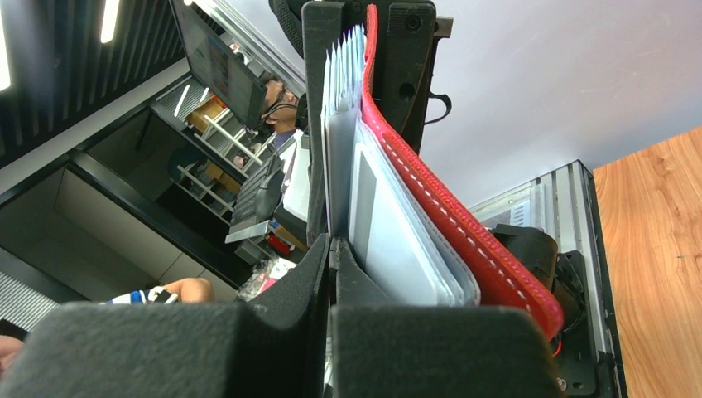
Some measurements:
- deeper of the point at column 121, row 256 and the point at column 368, row 253: The point at column 121, row 256.
- est. distance the point at column 565, row 208 to the point at column 216, row 262: 402cm.
- measured depth of the point at column 653, row 283: 40cm.
